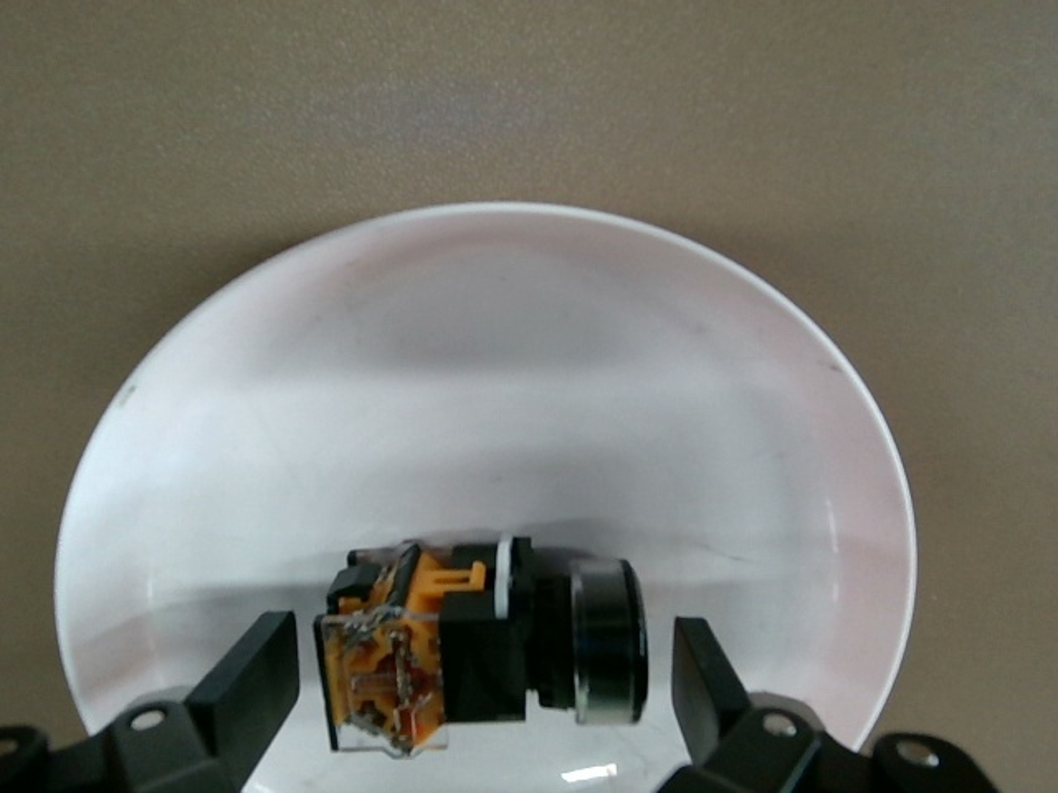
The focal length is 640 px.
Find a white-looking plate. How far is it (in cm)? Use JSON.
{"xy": [571, 379], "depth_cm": 14.1}
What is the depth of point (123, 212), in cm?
12.8
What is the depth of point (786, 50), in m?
0.128
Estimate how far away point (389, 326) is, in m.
0.134
